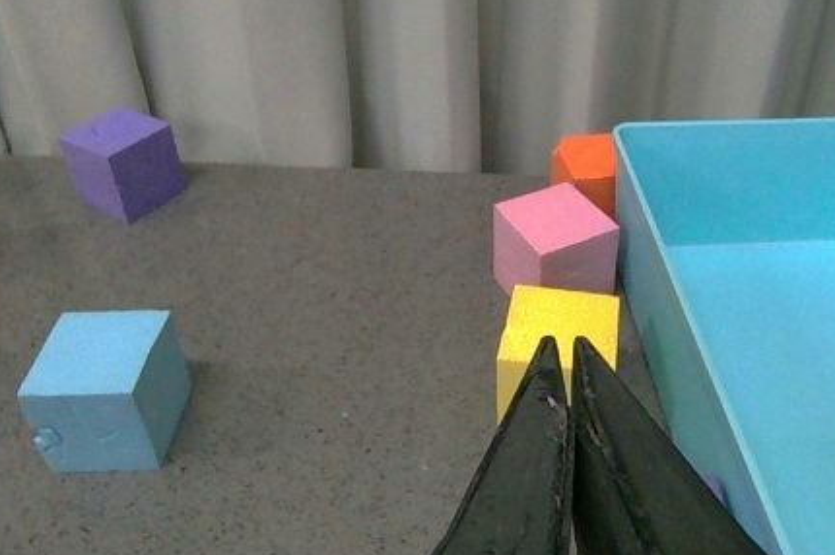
In image terms, the vertical direction the yellow cube @ (542, 311) must move to reach the purple cube @ (123, 163) is up.
With the camera unmoved, the horizontal direction the purple cube @ (123, 163) must move in to be centred is right.
Left/right direction to push the blue block @ (105, 387) to the yellow cube @ (542, 311): right.
